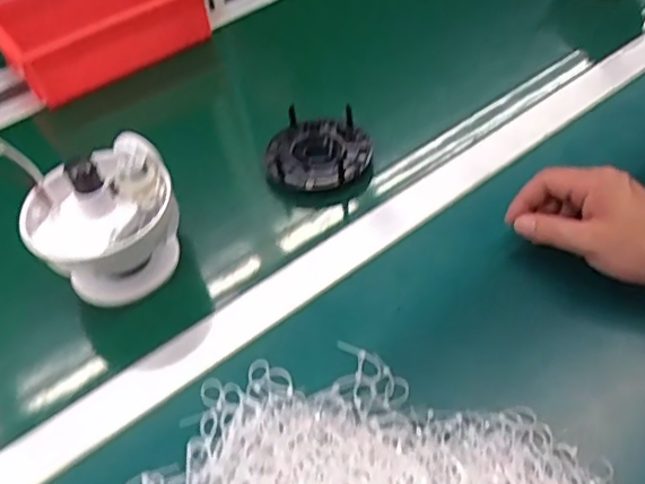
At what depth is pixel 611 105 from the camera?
0.645 meters

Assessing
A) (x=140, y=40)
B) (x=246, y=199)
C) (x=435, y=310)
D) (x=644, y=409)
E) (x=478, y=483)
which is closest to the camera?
(x=478, y=483)

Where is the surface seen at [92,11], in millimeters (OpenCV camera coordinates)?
(-311, -310, 897)

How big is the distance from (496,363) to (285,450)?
169 mm

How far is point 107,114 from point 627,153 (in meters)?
0.663

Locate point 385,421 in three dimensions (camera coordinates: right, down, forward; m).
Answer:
(0.041, 0.117, 0.436)

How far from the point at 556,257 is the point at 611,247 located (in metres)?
0.040

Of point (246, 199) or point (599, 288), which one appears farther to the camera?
point (246, 199)

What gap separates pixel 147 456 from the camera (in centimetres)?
44.9

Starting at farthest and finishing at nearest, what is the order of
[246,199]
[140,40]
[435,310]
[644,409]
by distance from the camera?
[246,199] > [140,40] > [435,310] > [644,409]

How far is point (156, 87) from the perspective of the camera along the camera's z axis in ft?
2.917

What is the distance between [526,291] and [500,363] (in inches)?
2.29

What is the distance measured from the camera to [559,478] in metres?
0.401

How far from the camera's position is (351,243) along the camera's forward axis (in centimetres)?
59.6

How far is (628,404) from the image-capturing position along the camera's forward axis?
0.450 m

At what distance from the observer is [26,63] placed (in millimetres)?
700

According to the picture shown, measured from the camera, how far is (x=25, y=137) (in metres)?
0.806

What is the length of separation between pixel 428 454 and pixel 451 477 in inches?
0.74

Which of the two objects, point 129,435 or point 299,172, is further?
point 299,172

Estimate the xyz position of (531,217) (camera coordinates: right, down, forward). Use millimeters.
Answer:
(157, -18, 500)

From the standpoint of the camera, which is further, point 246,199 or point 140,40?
point 246,199

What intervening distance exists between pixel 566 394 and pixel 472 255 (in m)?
0.125

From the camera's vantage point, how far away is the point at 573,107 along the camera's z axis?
691mm
